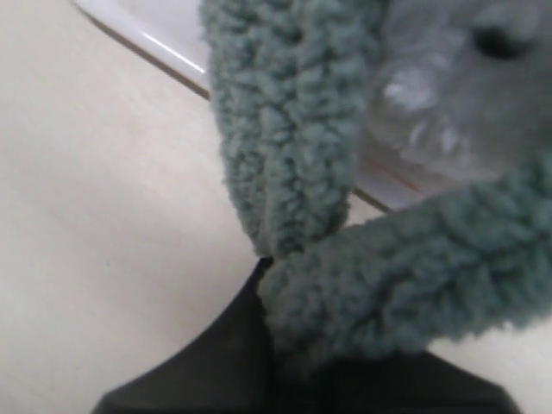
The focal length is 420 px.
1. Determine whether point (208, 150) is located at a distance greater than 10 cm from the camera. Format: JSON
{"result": true}
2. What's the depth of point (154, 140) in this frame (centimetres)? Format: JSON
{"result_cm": 13.5}
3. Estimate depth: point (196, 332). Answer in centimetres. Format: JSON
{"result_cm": 13.0}
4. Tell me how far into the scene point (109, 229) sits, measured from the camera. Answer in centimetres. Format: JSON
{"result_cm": 13.3}
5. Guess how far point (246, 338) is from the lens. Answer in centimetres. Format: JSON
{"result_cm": 7.5}
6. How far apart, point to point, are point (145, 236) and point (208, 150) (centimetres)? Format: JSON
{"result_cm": 3.3}
